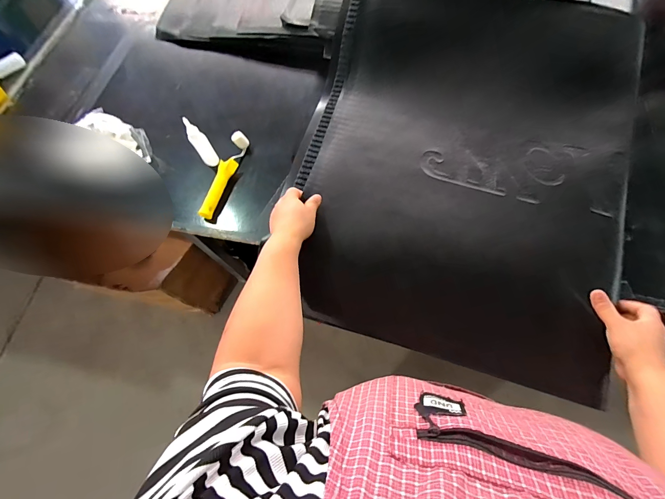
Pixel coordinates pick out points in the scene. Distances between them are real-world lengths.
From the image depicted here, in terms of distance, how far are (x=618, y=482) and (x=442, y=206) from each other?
44.0cm

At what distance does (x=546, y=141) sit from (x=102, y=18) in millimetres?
1210

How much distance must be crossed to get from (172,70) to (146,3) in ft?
1.09

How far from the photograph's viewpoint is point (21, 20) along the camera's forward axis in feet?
3.22

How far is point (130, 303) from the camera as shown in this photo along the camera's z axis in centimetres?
143.4

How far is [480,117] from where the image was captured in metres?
0.62

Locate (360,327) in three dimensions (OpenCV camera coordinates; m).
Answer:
(0.052, 0.145, 0.555)

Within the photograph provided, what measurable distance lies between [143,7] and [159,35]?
0.614 feet

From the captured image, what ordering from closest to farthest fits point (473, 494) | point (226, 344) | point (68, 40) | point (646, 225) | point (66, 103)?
point (473, 494)
point (226, 344)
point (646, 225)
point (66, 103)
point (68, 40)

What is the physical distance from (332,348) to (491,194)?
2.653 feet

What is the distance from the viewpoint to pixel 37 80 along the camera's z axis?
0.78 m

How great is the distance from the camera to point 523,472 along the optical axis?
0.669 feet

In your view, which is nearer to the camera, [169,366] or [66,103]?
[66,103]

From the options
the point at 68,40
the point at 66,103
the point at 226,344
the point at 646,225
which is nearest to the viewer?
the point at 226,344

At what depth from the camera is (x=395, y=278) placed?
570mm

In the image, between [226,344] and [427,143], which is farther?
[427,143]

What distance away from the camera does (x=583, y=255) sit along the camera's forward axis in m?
0.52

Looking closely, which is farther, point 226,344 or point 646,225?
point 646,225

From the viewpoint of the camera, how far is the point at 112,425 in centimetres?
133.2

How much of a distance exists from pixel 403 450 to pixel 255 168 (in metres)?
0.60

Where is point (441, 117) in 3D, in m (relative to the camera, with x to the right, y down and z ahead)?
(0.229, -0.278, 0.633)

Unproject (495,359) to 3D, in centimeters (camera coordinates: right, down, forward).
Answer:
(27.3, 18.4, 50.1)

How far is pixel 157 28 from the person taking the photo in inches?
32.69
